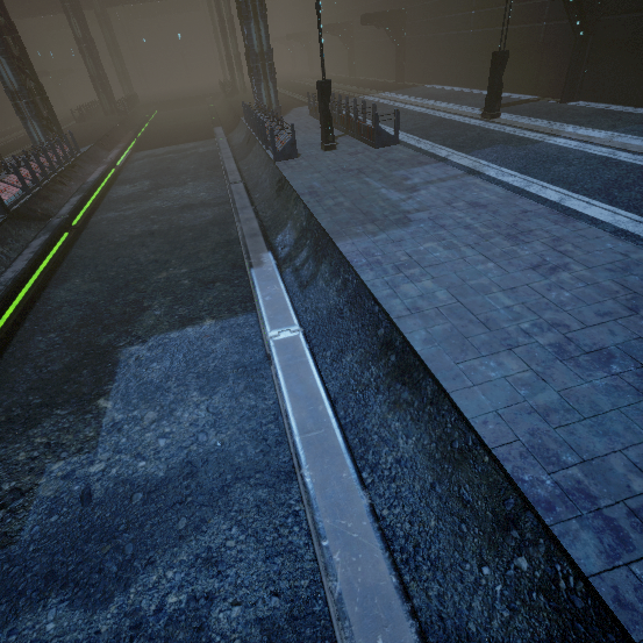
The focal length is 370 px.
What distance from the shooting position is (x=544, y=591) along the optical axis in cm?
346

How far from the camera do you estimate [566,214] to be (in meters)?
8.42

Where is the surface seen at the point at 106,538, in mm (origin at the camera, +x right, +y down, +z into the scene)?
(-2807, 2814, 4801)

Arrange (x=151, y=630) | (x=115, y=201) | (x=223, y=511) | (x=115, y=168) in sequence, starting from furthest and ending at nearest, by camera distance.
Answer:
(x=115, y=168) → (x=115, y=201) → (x=223, y=511) → (x=151, y=630)

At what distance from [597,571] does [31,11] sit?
64.7 m

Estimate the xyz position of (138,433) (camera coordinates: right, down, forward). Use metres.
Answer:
(-3.04, 1.84, 6.10)

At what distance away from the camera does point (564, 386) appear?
4.72 m

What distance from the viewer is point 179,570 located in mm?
4448

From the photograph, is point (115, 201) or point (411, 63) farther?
point (411, 63)

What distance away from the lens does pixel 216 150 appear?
23046 mm

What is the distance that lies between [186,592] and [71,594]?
4.59ft

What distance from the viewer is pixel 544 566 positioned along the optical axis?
3509 millimetres

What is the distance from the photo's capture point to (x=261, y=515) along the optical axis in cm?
488

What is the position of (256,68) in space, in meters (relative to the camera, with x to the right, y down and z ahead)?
(-3.97, -15.28, 21.80)

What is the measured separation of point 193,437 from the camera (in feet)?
19.4

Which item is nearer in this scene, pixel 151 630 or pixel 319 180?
pixel 151 630

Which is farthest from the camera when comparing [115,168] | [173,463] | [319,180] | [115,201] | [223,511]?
[115,168]

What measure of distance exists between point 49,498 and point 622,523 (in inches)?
272

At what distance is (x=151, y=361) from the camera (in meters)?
7.51

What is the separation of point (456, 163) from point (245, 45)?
18954mm

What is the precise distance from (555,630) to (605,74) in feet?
69.6

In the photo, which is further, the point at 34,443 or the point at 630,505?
the point at 34,443

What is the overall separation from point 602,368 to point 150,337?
806 centimetres
